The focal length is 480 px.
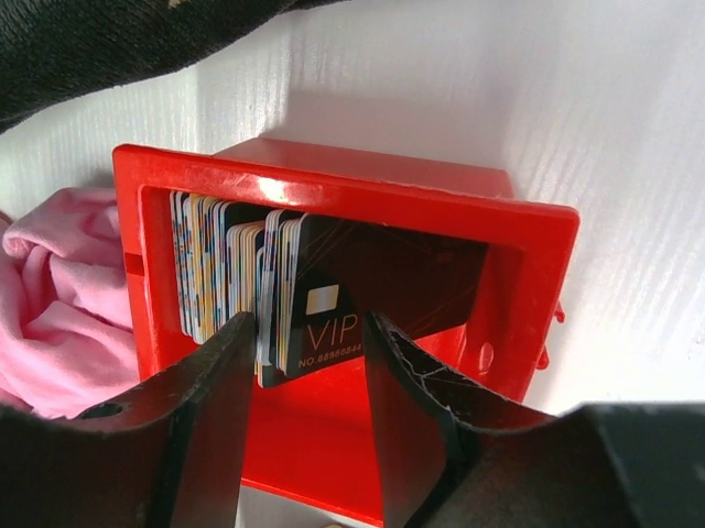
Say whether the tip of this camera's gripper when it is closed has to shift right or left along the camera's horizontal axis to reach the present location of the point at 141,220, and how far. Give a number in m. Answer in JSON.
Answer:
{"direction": "left", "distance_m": 0.047}

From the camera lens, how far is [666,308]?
0.623 feet

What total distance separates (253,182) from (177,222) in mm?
32

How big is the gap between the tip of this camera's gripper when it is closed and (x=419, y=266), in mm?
39

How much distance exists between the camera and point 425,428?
0.07 metres

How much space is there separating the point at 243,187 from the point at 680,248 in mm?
157

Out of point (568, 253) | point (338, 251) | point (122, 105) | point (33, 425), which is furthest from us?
point (122, 105)

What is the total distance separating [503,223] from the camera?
4.39 inches

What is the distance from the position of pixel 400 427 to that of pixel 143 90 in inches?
7.18

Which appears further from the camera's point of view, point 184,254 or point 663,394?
point 663,394

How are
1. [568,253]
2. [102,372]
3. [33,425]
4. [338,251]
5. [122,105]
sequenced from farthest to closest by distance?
[122,105], [102,372], [338,251], [568,253], [33,425]

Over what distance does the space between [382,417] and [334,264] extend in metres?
0.05

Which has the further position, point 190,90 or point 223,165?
point 190,90

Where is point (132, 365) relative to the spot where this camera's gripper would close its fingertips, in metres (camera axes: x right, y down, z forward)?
(-0.074, 0.024, 0.035)

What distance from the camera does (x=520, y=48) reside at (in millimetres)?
165

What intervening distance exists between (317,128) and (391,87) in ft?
0.11

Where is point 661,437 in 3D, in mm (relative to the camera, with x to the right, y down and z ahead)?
(21, 12, 34)

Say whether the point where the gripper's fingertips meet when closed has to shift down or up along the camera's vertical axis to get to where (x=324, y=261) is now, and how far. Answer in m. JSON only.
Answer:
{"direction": "up", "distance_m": 0.018}

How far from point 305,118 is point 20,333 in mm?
142

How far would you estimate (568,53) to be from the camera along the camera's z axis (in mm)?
162

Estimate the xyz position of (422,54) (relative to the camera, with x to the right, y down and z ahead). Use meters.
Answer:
(0.024, -0.074, 0.171)

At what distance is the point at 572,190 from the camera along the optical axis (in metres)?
0.18

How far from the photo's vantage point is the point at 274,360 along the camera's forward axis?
0.14 m

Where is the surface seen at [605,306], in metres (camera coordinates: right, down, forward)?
(0.099, 0.017, 0.195)

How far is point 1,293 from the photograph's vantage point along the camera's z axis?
188 millimetres

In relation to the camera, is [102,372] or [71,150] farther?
[71,150]

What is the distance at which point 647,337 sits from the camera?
196 mm
